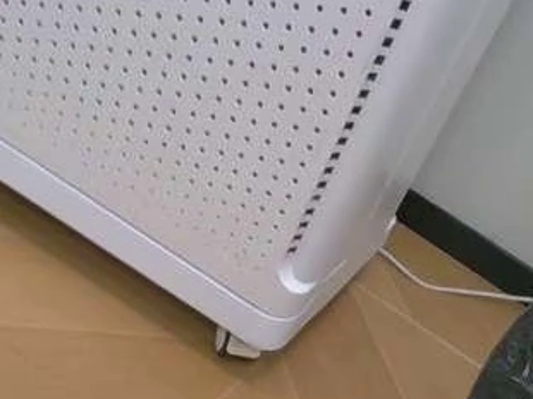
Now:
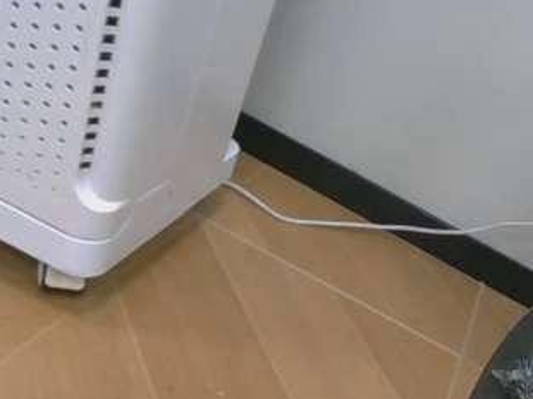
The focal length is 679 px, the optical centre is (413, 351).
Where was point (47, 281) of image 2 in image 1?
[227, 348]
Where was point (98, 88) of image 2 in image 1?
[321, 183]
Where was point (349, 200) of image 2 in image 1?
[484, 268]
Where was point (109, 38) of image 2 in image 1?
[342, 140]
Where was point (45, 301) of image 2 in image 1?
[221, 367]
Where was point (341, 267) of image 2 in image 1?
[478, 340]
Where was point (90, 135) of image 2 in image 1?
[303, 224]
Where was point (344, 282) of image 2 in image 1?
[483, 357]
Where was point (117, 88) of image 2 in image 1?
[337, 184]
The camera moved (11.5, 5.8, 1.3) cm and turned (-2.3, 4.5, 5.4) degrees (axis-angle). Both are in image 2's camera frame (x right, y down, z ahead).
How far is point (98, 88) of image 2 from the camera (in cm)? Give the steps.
Same point in image 1: (321, 183)
Lens distortion: small
Without the rotation = (321, 183) rotated by (2.3, -4.5, -5.4) degrees = (248, 163)
Disparity in x = 248 - 98 = 150 px
Pixels from centre = 248 - 413 = -165 px
Depth = (focal length * move right - pixels from centre * move ahead) / disparity = (679 * 11.5 - (-165) * 1.3) / 150 = (7808.5 - (-214.5)) / 150 = 8023 / 150 = 53.5 cm
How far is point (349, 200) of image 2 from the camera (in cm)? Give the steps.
Same point in image 1: (484, 268)
Lens distortion: small
Without the rotation = (484, 268) rotated by (2.3, -4.5, -5.4) degrees = (421, 237)
Disparity in x = 421 - 349 = 72 px
Pixels from centre = 421 - 413 = 8 px
Depth = (focal length * move right - pixels from centre * move ahead) / disparity = (679 * 11.5 - 8 * 1.3) / 72 = (7808.5 - 10.4) / 72 = 7798.1 / 72 = 108.3 cm
